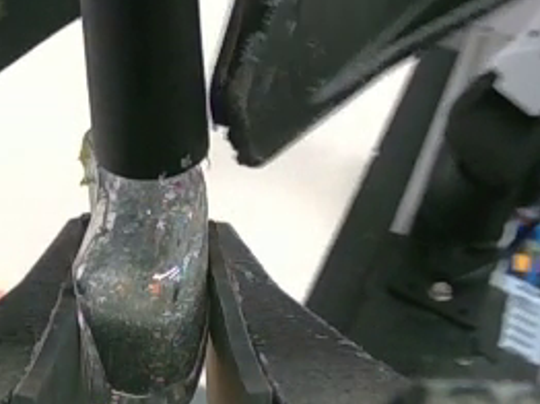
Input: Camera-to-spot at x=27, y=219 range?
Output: 567 millimeters
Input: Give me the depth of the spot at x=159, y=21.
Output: 97 millimeters
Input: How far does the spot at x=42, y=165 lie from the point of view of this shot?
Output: 602 millimeters
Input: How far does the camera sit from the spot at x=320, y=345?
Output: 93 millimeters
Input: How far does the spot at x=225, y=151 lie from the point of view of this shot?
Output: 664 millimeters
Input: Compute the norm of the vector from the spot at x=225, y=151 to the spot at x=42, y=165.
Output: 151 millimeters
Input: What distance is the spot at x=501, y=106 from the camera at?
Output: 561 millimeters
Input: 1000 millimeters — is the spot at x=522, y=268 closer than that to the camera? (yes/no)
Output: Yes
